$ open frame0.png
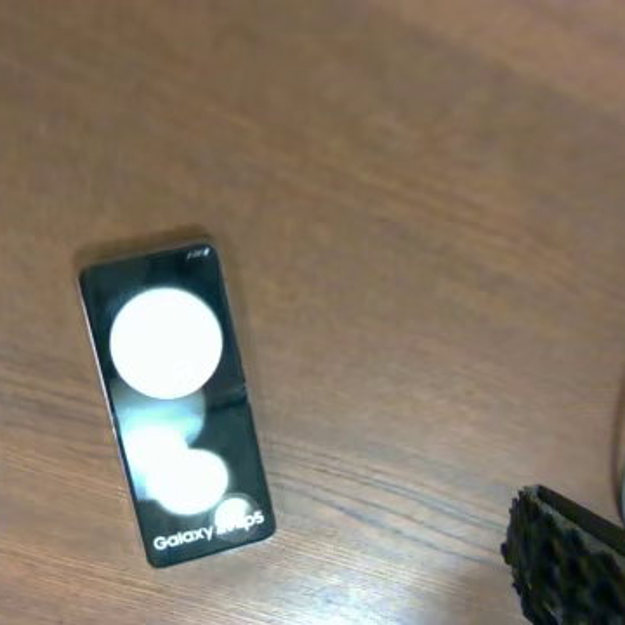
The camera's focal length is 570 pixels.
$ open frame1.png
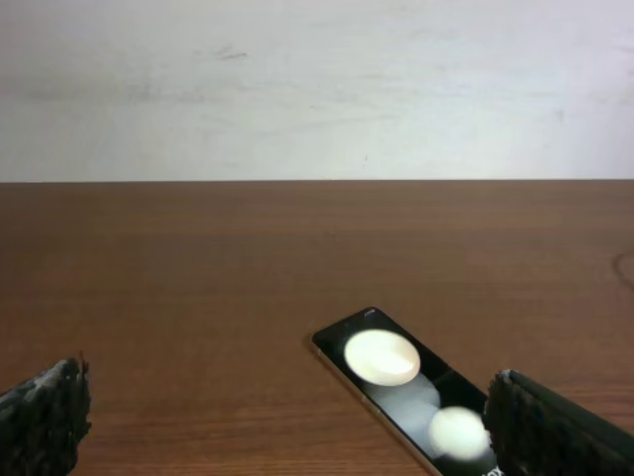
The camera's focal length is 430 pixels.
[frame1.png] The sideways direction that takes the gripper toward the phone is right.
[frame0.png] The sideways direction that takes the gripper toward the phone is left.
